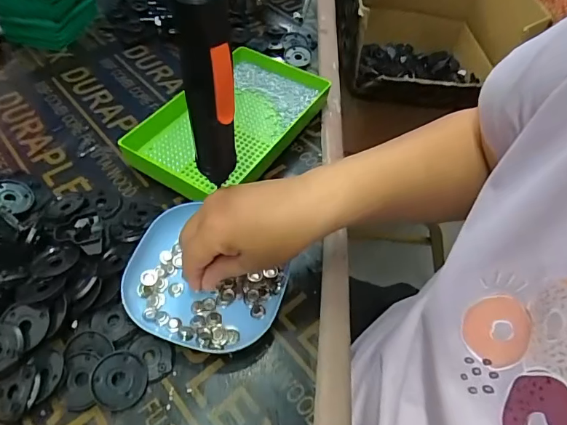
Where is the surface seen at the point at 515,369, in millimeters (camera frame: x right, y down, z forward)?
(113, 78, 214)

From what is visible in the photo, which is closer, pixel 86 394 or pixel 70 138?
pixel 86 394

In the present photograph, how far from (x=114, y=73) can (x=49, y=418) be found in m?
0.46

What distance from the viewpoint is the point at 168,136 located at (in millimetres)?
497

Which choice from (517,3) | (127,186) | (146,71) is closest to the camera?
(127,186)

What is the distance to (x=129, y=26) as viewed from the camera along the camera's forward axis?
63.9cm

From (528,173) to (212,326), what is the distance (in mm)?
266

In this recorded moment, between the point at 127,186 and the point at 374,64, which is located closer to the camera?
the point at 127,186

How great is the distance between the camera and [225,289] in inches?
15.17

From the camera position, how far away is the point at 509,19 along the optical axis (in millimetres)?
1035

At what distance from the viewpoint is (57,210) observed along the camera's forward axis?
1.353 feet

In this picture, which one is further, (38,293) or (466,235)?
(38,293)

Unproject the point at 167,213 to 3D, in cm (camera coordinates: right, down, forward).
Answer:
(-11.8, 0.1, 40.5)

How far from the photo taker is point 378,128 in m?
0.81

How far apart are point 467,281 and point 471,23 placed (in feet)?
3.29

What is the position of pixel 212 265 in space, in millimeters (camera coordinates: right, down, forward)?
(-60, 43, 331)

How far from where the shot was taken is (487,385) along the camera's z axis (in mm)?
223

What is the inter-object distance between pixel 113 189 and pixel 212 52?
276 mm

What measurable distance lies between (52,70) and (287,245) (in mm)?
485

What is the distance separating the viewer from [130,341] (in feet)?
1.16

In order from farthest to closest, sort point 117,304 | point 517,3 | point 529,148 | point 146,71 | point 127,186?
point 517,3 → point 146,71 → point 127,186 → point 117,304 → point 529,148

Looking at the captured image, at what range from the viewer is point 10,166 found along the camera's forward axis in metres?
0.46

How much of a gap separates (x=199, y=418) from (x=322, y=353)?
0.375ft
